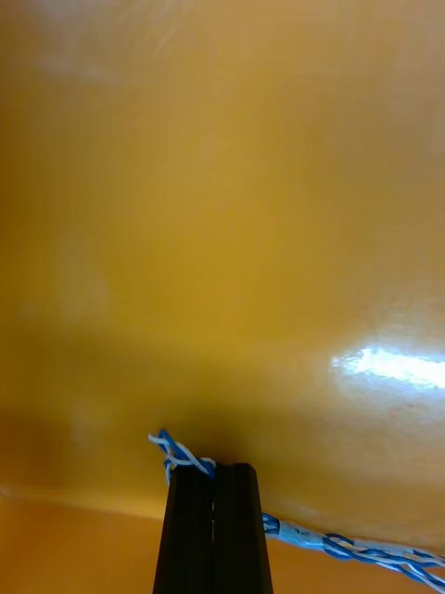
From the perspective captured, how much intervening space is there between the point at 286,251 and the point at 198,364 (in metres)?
0.033

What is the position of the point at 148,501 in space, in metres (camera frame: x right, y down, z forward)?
(-0.022, 0.067, 0.119)

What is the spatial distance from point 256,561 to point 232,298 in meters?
0.055

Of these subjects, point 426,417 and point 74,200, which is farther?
point 426,417

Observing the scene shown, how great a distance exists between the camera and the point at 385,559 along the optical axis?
0.118 meters

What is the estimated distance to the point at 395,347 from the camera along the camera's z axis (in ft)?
0.247

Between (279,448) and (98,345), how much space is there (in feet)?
0.178

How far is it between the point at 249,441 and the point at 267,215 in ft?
0.200

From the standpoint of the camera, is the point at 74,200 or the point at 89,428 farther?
the point at 89,428

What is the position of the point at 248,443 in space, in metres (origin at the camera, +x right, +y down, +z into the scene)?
(0.009, 0.038, 0.096)

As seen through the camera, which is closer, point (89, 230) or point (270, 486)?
point (89, 230)

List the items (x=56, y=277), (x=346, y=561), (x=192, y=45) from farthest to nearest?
1. (x=346, y=561)
2. (x=56, y=277)
3. (x=192, y=45)

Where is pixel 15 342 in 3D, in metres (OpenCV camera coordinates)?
(-0.046, 0.010, 0.084)

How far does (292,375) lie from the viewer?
8.2cm

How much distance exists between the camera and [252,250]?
6.6 cm

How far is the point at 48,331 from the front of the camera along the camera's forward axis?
8.2cm

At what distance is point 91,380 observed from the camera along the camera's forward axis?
89 mm

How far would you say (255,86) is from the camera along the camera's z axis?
0.052 m

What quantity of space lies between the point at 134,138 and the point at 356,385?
0.222 ft

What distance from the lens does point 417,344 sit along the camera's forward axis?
2.93 inches

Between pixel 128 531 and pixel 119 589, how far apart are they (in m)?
0.016

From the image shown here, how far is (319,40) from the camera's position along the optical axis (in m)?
0.048

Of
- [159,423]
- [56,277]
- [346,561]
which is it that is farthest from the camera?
[346,561]
